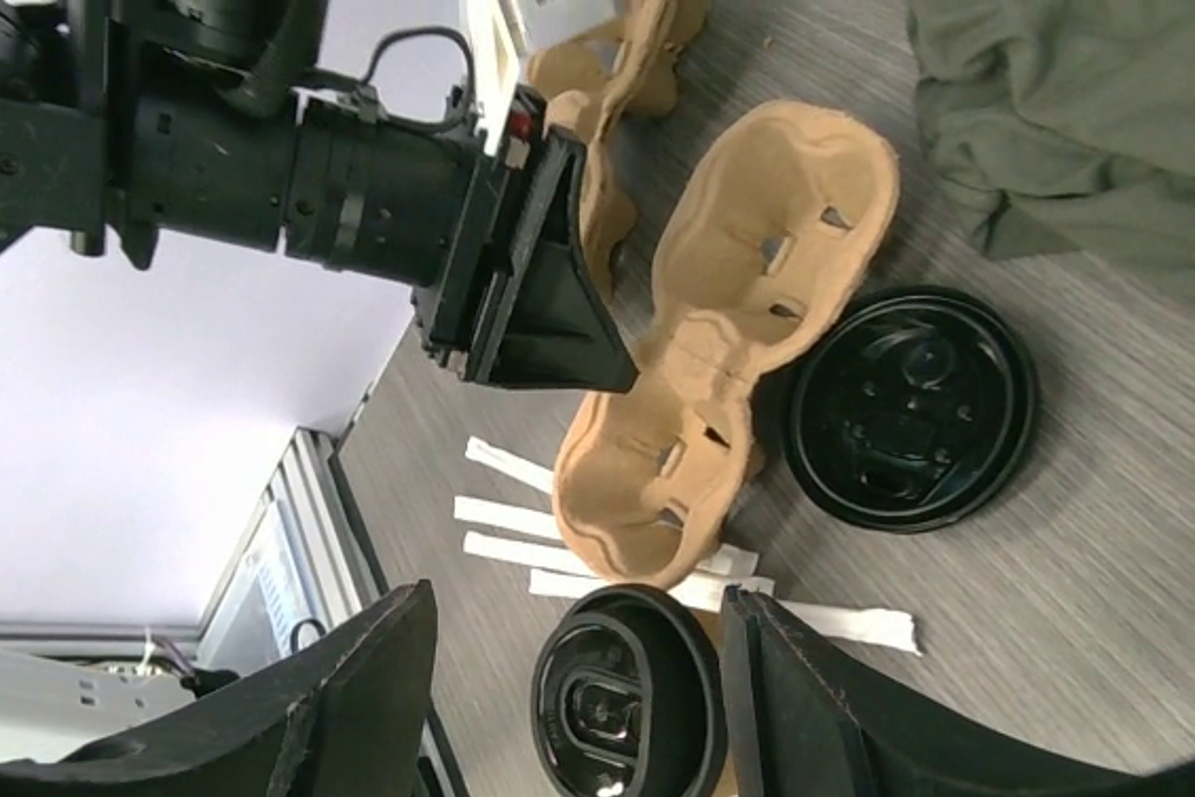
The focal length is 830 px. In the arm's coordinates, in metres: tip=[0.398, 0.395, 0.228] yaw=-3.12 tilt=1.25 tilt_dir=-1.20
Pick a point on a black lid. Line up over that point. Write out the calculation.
Black lid: at (912, 411)
Where the gripper would land: (1001, 656)
Gap right in the image ~ -0.015 m
Gap up in the image ~ 0.089 m
Image right, in the arm's axes = (cos(yaw), sin(yaw)) = (cos(-3.12), sin(-3.12)) = (-1.000, -0.022)
Image up, in the arm's axes = (-sin(yaw), cos(yaw)) = (0.022, -1.000)
Move = gap right * image right + gap up * image up = -0.015 * (-1.000, -0.022) + 0.089 * (0.022, -1.000) = (0.017, -0.089) m
Goal = tip + move = (0.398, 0.395) + (0.017, -0.089) = (0.415, 0.306) m
Distance to move = sqrt(0.017**2 + (-0.089)**2) = 0.091 m
Already lined up (within 0.02 m)? 0.091 >= 0.02, so no
